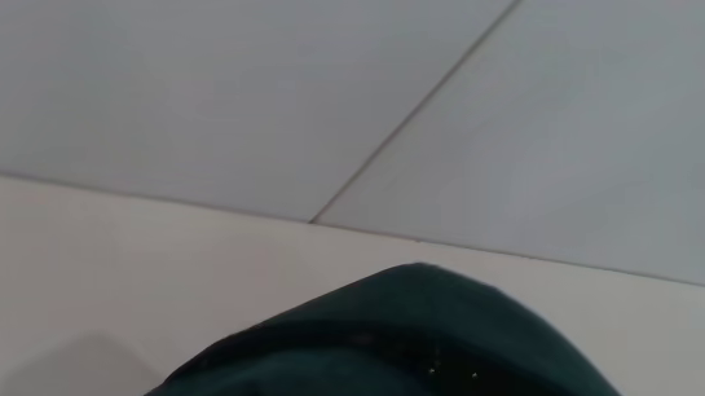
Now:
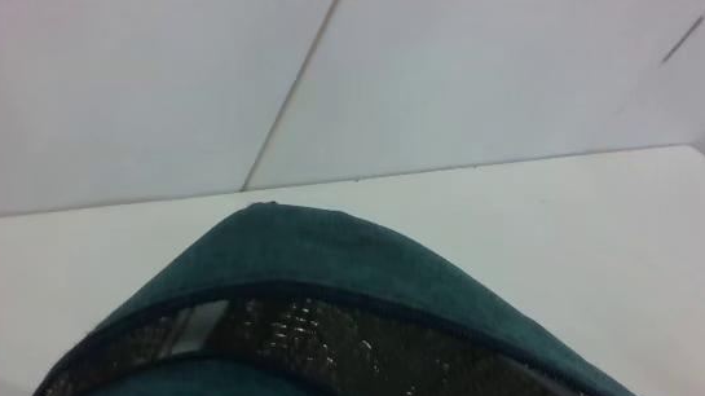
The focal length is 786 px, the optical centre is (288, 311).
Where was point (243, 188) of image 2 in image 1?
[312, 221]
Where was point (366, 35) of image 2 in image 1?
[472, 109]
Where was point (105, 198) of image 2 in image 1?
[184, 199]
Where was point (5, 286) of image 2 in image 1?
[76, 259]
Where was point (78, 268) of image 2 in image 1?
[146, 259]
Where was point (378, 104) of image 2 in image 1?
[461, 175]
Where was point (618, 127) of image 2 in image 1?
[672, 253]
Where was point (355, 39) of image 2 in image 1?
[460, 110]
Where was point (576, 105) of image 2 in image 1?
[640, 222]
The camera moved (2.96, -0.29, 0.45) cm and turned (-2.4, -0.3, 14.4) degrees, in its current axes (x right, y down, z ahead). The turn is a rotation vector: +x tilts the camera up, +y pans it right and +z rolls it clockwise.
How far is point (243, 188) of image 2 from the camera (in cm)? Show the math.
Match in image 1: (312, 221)
Lens distortion: small
Without the rotation = (312, 221) rotated by (2.4, 0.3, -14.4) degrees = (289, 184)
Shift in x = 289 - 243 = 46 px
Pixels from centre = 289 - 288 = 1 px
Depth = (focal length * move right - pixels from centre * move ahead) / shift = (786 * 2.96 - 1 * 0.45) / 46 = (2326.56 - 0.45) / 46 = 2326.11 / 46 = 50.6 cm
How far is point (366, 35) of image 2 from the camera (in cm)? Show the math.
Match in image 1: (472, 109)
Lens distortion: small
Without the rotation = (472, 109) rotated by (2.4, 0.3, -14.4) degrees = (418, 33)
Shift in x = 418 - 366 = 52 px
Pixels from centre = 418 - 288 = 130 px
Depth = (focal length * move right - pixels from centre * move ahead) / shift = (786 * 2.96 - 130 * 0.45) / 52 = (2326.56 - 58.5) / 52 = 2268.06 / 52 = 43.6 cm
